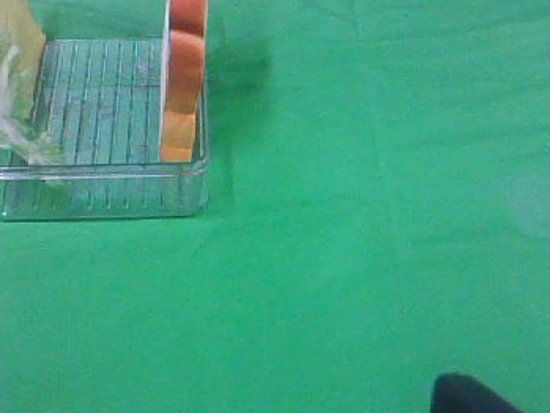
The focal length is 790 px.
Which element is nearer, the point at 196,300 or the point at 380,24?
the point at 196,300

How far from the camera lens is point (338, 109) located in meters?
0.52

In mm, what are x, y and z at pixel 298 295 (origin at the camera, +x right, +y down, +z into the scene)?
(12, 47, 420)

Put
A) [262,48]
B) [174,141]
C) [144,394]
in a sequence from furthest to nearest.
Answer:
[262,48] → [174,141] → [144,394]

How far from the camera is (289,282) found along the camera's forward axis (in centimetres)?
42.5

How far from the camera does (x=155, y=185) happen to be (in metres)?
0.45

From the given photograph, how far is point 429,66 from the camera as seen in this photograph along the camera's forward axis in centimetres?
55.6

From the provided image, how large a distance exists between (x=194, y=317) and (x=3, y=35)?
0.21 meters

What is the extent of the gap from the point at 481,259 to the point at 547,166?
0.09 meters

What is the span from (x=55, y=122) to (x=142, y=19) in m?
0.12

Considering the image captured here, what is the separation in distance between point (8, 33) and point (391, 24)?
0.889 feet

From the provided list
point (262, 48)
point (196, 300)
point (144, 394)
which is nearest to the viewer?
point (144, 394)

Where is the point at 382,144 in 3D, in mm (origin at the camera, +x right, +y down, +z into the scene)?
(66, -39, 501)

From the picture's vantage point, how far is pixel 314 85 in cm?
53.6

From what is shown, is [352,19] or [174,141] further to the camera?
[352,19]

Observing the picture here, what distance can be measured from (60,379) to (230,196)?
0.15 metres

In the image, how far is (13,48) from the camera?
467mm

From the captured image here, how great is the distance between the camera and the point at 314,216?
0.46m

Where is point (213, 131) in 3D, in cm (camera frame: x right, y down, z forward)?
(-3.9, -4.8, 50.3)

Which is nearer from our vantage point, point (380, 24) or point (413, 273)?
point (413, 273)

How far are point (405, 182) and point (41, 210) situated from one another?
215 millimetres

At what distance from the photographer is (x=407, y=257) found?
442 millimetres

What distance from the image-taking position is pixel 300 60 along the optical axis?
554 millimetres
